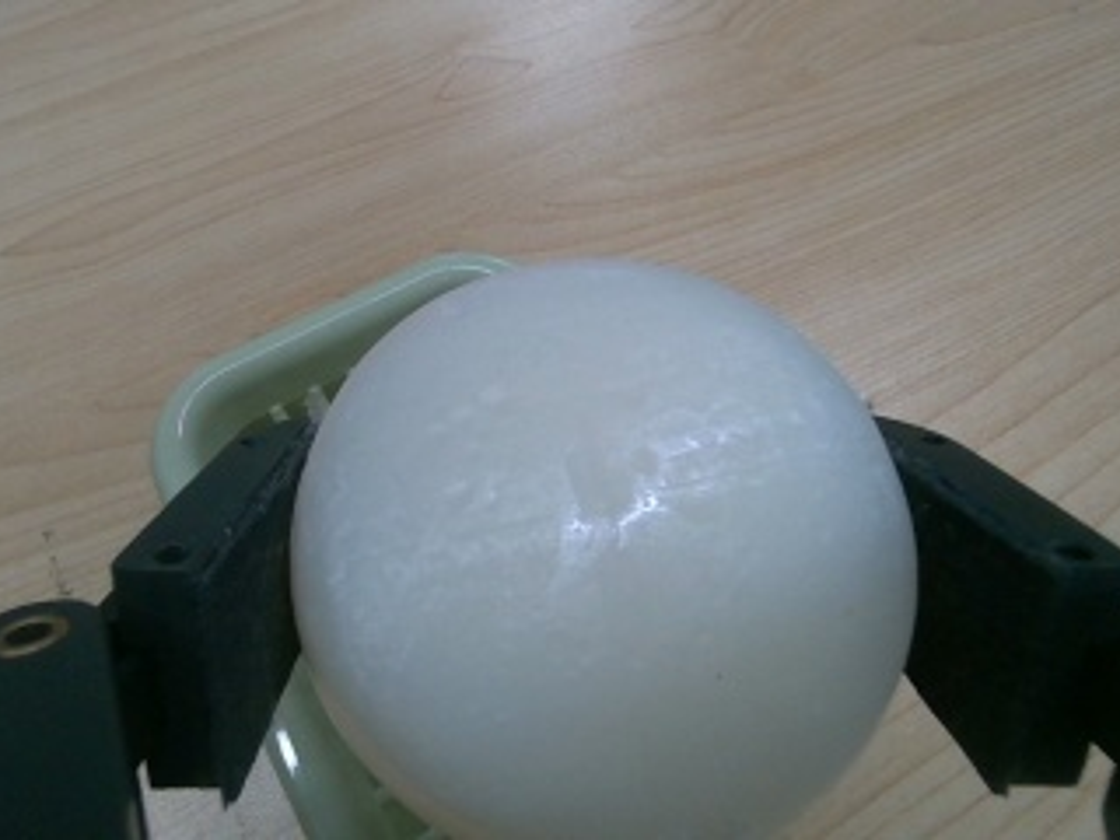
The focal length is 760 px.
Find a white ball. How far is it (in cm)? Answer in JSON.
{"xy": [603, 551], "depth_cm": 6.7}
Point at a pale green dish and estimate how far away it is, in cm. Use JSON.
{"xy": [260, 383], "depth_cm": 15.0}
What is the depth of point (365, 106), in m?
0.221
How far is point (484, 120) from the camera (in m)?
0.220
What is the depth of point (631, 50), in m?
0.234
